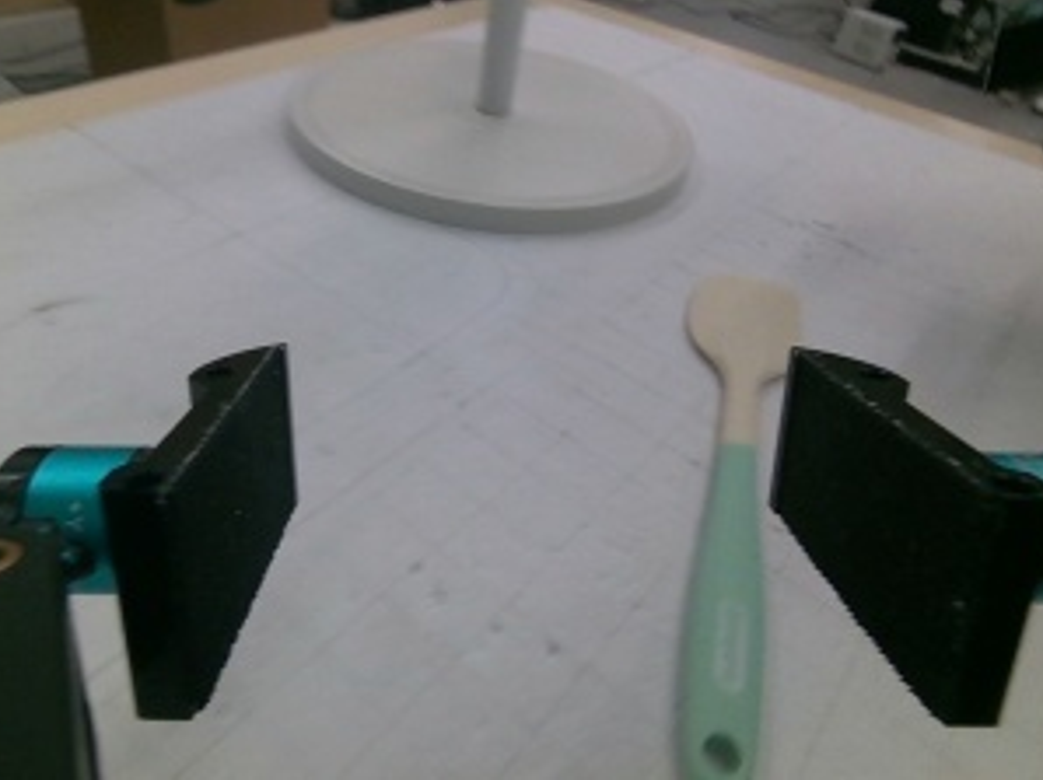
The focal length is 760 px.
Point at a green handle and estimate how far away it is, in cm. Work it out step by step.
Pixel: (722, 648)
Opposite edges: (687, 612), (761, 612)
Size in pixels = 761 - 687 = 74 px
True size: about 1.9 cm
Depth = focal length * true size / size in pixels = 760 * 1.9 / 74 = 19.5 cm
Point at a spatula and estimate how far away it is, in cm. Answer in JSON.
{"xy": [743, 309], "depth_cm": 29.6}
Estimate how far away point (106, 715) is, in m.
0.16
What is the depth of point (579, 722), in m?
0.17
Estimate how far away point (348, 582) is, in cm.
18.7
